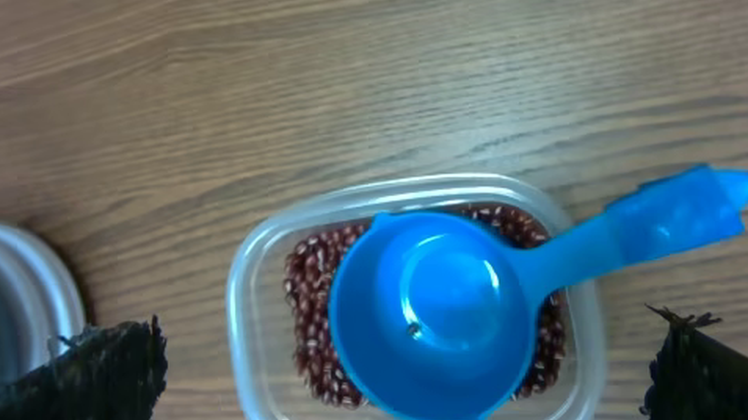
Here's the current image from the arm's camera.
What side-to-side motion aligns the claw with the small blue scoop?
12 mm right
depth from camera for the small blue scoop
231 mm
